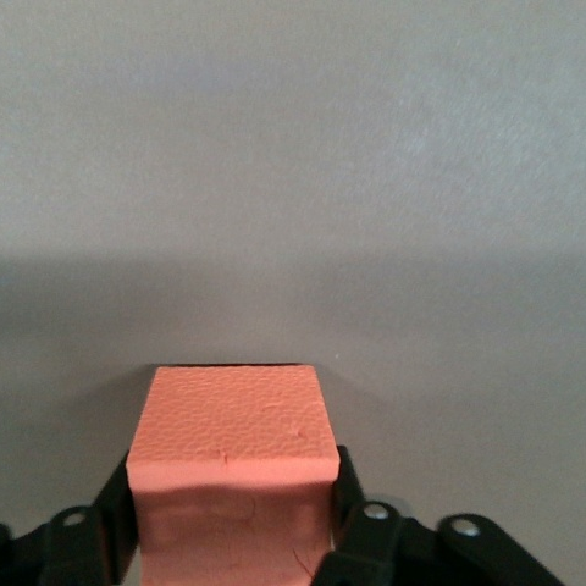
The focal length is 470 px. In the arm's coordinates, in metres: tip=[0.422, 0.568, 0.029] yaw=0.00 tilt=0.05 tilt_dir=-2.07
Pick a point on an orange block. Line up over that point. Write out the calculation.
Orange block: at (231, 446)
Where the gripper would land: (238, 466)
Error right in the picture: about 0.000 m
Error up in the picture: about 0.019 m
Picture right, in the arm's axes = (cos(yaw), sin(yaw)) = (cos(0.00), sin(0.00)) = (1.000, 0.000)
Picture up, in the arm's axes = (-sin(yaw), cos(yaw)) = (0.000, 1.000)
Move = error right * picture right + error up * picture up = 0.000 * (1.000, 0.000) + 0.019 * (0.000, 1.000) = (0.000, 0.019) m
Goal = tip + move = (0.422, 0.568) + (0.000, 0.019) = (0.422, 0.587) m
Distance to move = sqrt(0.000^2 + 0.019^2) = 0.019 m
Lined up before moving (within 0.02 m)? 0.019 < 0.02, so yes
